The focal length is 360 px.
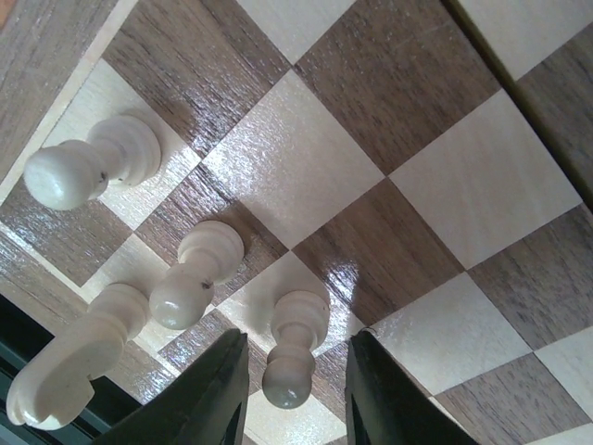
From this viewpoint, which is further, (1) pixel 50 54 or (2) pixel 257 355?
(2) pixel 257 355

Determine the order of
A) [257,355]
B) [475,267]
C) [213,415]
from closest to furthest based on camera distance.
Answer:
[213,415], [475,267], [257,355]

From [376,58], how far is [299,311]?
60 mm

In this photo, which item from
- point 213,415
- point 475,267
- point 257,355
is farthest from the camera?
point 257,355

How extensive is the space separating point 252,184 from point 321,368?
0.193 feet

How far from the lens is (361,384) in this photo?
7.4cm

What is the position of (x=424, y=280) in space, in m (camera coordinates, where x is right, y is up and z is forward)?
(0.031, -0.014, 0.089)

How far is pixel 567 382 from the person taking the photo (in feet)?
0.31

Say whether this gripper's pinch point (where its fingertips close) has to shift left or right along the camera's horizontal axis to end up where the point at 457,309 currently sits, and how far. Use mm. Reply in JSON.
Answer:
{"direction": "right", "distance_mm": 39}

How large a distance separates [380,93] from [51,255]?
3.96 inches

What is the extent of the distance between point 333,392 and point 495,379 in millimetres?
46

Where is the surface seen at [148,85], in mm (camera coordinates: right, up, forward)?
(-33, 30, 80)

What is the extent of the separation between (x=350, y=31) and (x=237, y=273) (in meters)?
0.06

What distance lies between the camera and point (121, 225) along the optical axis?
9.7 centimetres

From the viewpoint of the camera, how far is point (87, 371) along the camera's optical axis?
0.278ft

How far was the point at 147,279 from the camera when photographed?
0.10m

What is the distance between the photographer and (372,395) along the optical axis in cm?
6.4

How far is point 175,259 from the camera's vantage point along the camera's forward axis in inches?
3.87

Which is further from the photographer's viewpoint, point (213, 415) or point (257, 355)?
point (257, 355)

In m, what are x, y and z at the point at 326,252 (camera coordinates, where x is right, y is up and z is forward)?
(0.007, -0.008, 0.090)

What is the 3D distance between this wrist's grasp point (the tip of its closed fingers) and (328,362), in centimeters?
1.5

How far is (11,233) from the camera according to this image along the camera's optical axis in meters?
0.10

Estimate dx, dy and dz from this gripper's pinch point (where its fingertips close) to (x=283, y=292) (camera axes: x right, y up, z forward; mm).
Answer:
(-5, 15, 2)

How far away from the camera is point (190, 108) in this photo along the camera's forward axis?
0.08m

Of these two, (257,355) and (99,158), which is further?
(257,355)

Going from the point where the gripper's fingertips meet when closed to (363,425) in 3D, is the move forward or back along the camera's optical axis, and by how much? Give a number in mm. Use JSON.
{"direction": "back", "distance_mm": 17}

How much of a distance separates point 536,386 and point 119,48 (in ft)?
0.43
